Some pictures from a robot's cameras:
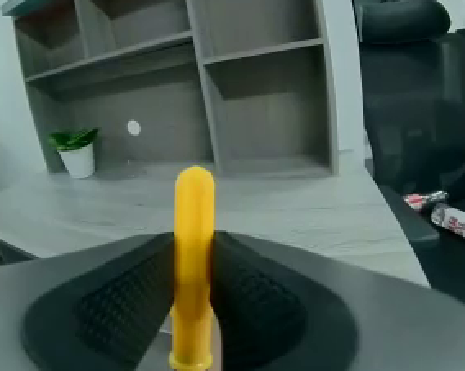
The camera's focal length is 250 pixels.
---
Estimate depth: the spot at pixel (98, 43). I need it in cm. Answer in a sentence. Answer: Along the camera's viewing axis, the spot at pixel (98, 43) is 53 cm out.
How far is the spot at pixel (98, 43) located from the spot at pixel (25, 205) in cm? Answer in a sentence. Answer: From the spot at pixel (98, 43) to the spot at pixel (25, 205) it is 50 cm.
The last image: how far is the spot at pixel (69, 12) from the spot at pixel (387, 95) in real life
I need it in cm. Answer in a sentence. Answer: The straight-line distance between the spot at pixel (387, 95) and the spot at pixel (69, 12) is 112 cm.
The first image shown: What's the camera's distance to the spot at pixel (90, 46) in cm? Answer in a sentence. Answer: The camera depth at the spot at pixel (90, 46) is 51 cm.
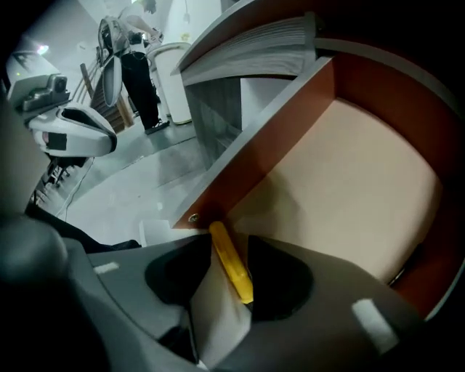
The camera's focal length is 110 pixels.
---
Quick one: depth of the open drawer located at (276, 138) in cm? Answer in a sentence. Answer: As far as I can tell, the open drawer located at (276, 138) is 8 cm from the camera.
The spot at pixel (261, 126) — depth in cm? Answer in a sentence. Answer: Looking through the camera, the spot at pixel (261, 126) is about 7 cm away.
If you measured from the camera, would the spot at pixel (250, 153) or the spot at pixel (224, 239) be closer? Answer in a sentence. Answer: For the spot at pixel (250, 153) versus the spot at pixel (224, 239), closer to the camera is the spot at pixel (250, 153).
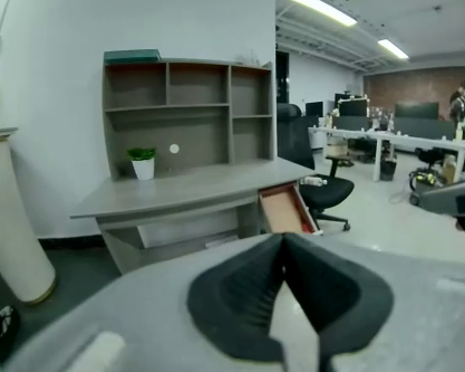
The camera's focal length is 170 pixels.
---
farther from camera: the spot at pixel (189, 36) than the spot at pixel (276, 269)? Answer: yes
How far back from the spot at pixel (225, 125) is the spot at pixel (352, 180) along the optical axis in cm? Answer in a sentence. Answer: The range offset of the spot at pixel (352, 180) beyond the spot at pixel (225, 125) is 118 cm.
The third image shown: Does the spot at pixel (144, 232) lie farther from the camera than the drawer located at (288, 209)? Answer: yes
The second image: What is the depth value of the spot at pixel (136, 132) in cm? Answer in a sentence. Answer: Along the camera's viewing axis, the spot at pixel (136, 132) is 104 cm out.
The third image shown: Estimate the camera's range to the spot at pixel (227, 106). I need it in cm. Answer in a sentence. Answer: The spot at pixel (227, 106) sits 83 cm from the camera.
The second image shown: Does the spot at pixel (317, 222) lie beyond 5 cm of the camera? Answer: yes
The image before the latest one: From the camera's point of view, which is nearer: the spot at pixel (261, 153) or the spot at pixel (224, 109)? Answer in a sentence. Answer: When the spot at pixel (261, 153) and the spot at pixel (224, 109) are compared by distance to the camera, the closer is the spot at pixel (261, 153).
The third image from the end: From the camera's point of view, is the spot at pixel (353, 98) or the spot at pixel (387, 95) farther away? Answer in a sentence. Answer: When the spot at pixel (387, 95) and the spot at pixel (353, 98) are compared by camera distance, the farther is the spot at pixel (387, 95).
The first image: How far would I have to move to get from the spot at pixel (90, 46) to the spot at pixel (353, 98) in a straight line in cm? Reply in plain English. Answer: Straight-line distance, the spot at pixel (90, 46) to the spot at pixel (353, 98): 69 cm.
